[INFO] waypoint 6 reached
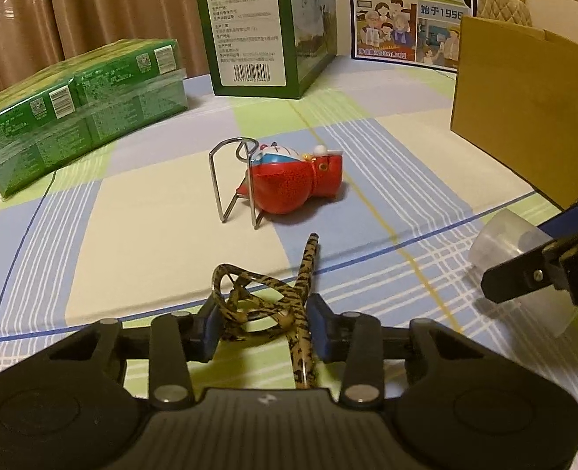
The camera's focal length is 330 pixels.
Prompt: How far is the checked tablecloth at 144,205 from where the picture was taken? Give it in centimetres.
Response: 24.6 centimetres

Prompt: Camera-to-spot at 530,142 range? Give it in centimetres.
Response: 22.2 centimetres

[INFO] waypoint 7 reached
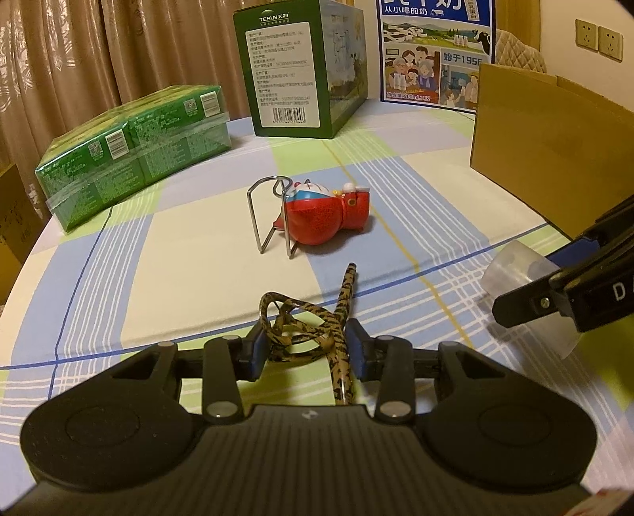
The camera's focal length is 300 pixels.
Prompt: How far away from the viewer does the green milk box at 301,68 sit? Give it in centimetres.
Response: 33.0 centimetres

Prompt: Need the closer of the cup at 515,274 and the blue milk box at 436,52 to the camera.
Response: The cup

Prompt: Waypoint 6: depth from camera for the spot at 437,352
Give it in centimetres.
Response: 7.6 centimetres

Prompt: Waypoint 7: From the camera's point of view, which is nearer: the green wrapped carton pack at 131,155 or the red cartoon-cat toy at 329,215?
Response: The red cartoon-cat toy

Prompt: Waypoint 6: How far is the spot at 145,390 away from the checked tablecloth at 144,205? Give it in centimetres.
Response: 15.6 centimetres

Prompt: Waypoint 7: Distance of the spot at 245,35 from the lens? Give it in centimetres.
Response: 31.6 centimetres

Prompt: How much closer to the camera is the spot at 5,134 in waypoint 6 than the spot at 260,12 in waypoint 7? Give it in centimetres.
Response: 5.5 centimetres

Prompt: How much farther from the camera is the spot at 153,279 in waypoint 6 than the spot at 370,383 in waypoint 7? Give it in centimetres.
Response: 4.9 centimetres

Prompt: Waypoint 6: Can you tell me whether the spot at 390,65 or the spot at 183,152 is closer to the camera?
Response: The spot at 183,152

